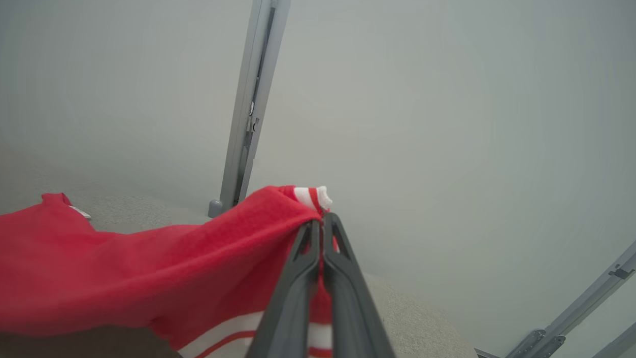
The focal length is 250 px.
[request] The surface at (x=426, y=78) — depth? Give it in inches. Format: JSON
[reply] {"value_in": 21.8}
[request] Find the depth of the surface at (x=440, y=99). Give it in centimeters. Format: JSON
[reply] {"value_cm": 56.0}
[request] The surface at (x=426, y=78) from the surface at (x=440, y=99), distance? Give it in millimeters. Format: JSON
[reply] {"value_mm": 55}
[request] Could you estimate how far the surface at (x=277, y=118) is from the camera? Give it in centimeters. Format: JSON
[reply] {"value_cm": 63.3}
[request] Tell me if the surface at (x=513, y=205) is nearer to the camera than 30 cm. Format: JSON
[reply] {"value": false}
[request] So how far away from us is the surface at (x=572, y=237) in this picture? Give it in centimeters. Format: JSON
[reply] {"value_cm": 59.0}
